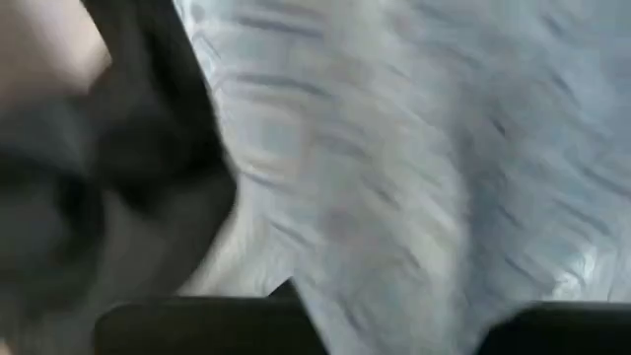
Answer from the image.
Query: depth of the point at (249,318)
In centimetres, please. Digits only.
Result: 3.6
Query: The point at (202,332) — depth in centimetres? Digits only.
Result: 3.5
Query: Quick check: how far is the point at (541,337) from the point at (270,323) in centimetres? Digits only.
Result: 3.0
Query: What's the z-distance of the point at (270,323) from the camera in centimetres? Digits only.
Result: 3.5
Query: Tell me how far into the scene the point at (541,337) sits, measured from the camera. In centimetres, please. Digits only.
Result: 3.5
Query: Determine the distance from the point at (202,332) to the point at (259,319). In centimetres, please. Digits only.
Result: 0.7
